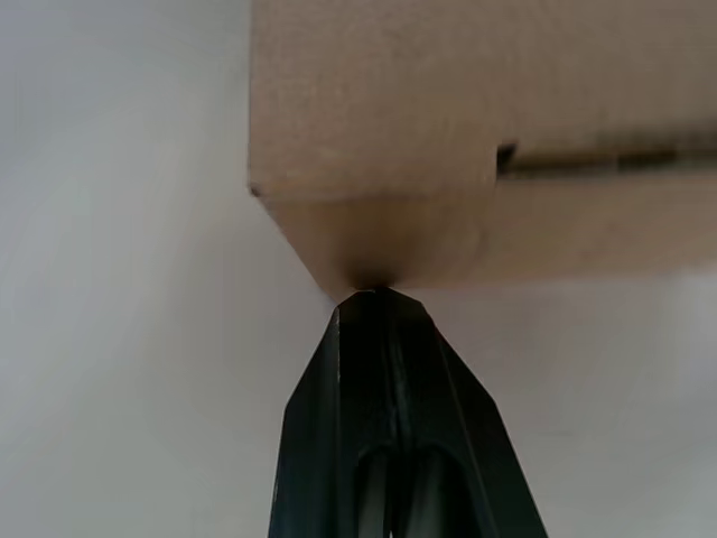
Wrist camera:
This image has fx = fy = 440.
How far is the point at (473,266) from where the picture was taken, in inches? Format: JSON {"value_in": 3.3}
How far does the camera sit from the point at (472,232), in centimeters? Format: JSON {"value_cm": 7.2}
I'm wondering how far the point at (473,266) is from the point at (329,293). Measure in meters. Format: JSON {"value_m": 0.031}
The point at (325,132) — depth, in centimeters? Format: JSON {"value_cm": 5.7}
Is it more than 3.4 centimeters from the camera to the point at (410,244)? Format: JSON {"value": true}
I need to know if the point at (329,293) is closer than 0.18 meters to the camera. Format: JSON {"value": true}
